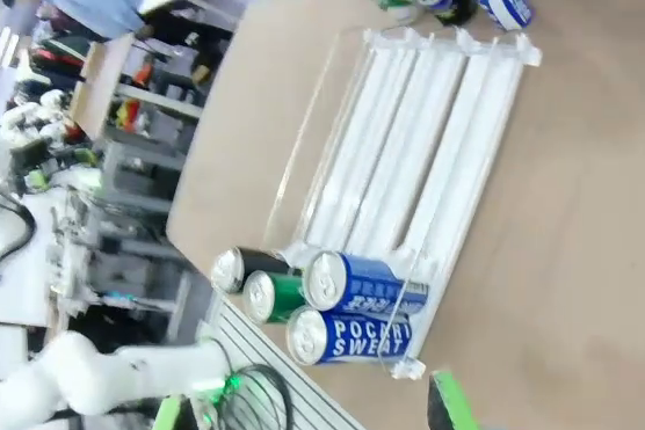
Q: How wide does the hand have to open to take the blue can located at column 339, row 281?
A: approx. 4.8 centimetres
Q: What's the depth of the green can located at column 273, row 294 in this frame?
A: approx. 41.2 centimetres
